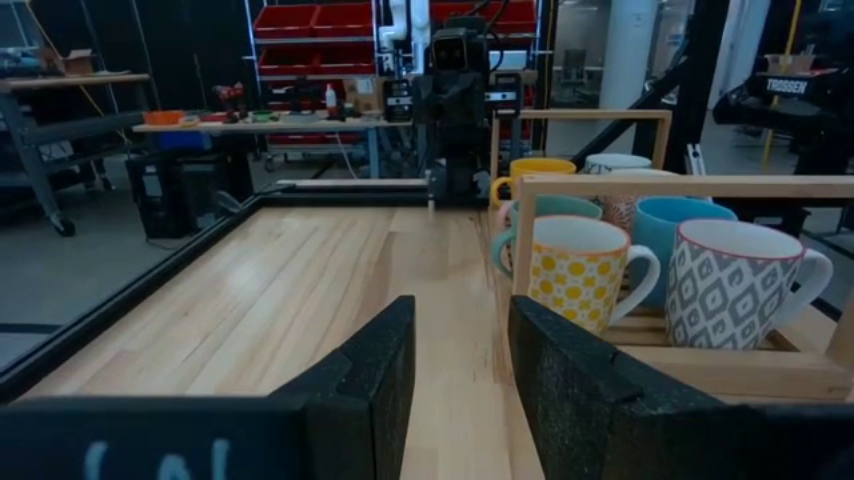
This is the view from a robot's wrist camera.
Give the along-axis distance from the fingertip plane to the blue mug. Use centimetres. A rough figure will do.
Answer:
35 centimetres
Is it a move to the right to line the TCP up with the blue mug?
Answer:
yes
